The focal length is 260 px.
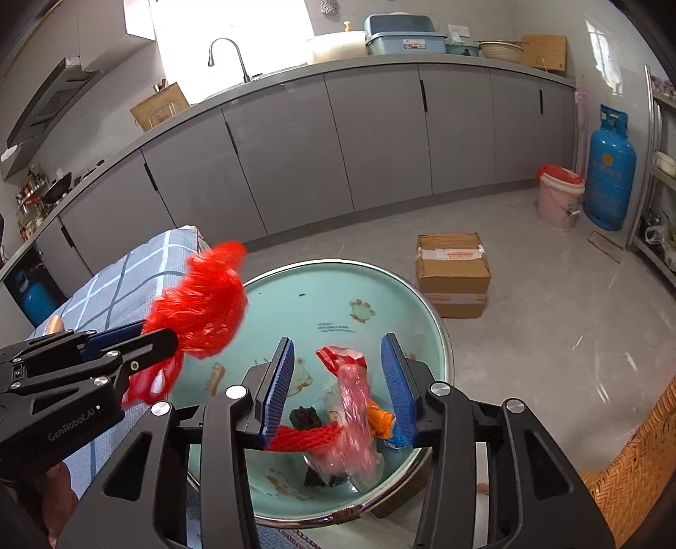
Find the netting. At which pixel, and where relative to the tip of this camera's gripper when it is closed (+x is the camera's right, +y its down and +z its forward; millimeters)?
(304, 438), offset (-35, 145, 121)

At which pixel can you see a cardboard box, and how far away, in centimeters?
(451, 275), 64.0 centimeters

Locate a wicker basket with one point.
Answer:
[625,477]

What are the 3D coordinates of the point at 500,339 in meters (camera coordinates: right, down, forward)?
(0.472, 0.178, 0.623)

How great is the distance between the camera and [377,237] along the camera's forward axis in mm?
1139

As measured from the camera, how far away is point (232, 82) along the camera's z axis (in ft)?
3.662

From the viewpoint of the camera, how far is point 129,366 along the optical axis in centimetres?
9.1

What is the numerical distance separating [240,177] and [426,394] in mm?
1124

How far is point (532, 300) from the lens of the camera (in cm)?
68.4

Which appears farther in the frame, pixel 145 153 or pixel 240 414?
pixel 145 153

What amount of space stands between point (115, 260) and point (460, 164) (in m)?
1.926

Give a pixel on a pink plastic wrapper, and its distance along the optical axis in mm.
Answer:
(354, 417), 264 mm

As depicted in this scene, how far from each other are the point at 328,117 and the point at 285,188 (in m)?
0.356

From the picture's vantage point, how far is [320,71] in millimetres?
765

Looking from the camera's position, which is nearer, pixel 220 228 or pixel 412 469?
pixel 412 469

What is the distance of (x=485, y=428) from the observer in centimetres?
6.1

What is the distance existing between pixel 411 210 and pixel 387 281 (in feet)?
3.696

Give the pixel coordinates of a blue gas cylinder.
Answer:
(609, 169)

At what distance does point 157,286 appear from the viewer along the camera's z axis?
0.279 meters

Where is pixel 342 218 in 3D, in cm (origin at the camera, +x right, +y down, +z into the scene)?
(3.8, -27.4, 121.4)

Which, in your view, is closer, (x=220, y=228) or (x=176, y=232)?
(x=176, y=232)

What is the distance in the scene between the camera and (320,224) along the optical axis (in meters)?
1.224
